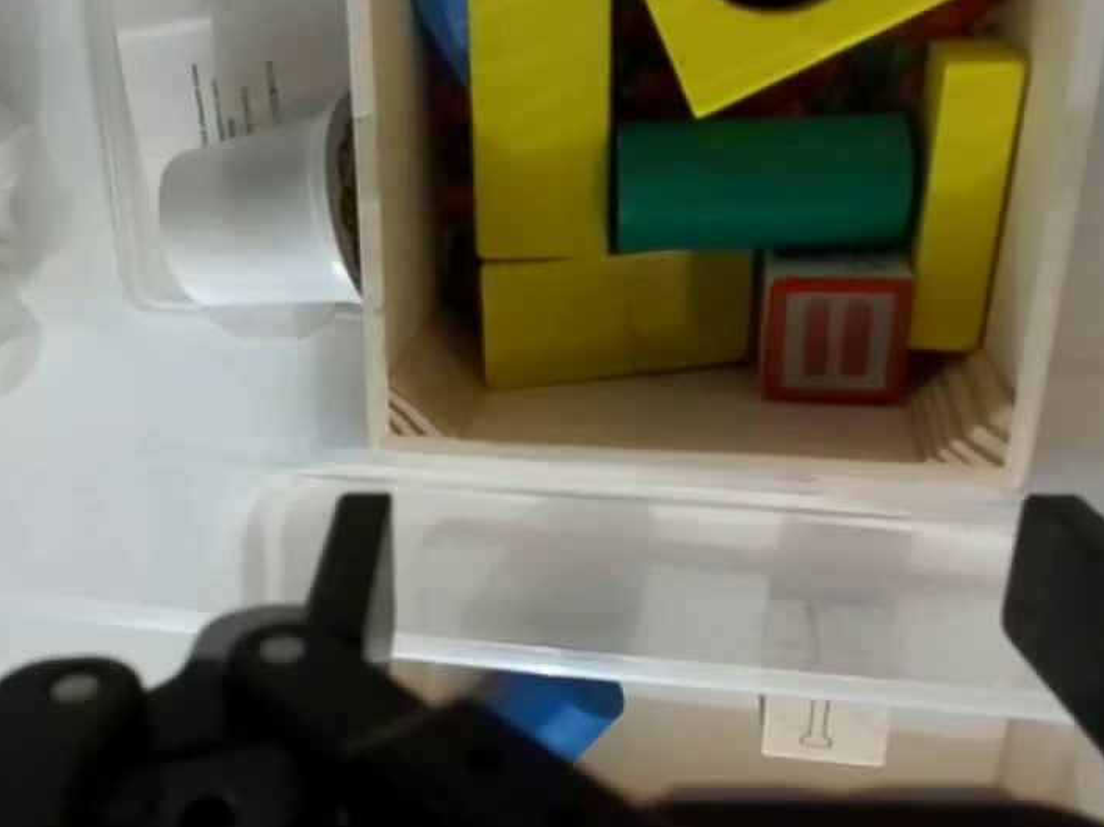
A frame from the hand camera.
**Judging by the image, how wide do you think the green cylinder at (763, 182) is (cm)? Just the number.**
2.7

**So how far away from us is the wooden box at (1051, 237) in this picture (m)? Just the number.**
0.210

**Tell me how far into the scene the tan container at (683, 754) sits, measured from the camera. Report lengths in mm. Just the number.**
344

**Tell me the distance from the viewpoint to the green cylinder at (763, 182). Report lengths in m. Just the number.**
0.241

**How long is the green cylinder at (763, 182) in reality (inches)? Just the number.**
2.5

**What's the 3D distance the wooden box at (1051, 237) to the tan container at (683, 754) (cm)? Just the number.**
19.4

